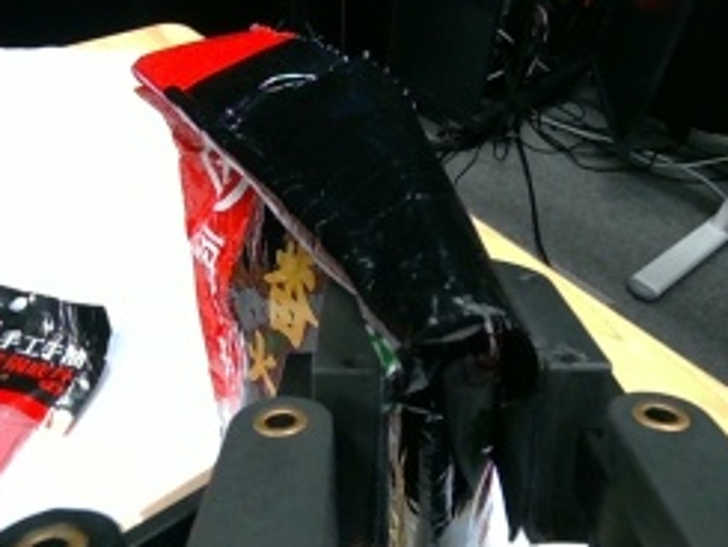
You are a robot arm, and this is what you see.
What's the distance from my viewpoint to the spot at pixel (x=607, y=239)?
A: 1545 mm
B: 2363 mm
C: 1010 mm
A
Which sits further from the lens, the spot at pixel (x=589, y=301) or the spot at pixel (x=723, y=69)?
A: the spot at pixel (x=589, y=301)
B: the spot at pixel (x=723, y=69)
B
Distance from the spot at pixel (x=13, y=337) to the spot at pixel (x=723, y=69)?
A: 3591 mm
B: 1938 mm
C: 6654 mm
B
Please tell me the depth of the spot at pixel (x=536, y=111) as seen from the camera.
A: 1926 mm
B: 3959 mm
A
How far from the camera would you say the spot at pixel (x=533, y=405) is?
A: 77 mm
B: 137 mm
A
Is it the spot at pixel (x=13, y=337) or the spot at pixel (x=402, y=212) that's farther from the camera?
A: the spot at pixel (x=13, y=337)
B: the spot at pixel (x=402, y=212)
A
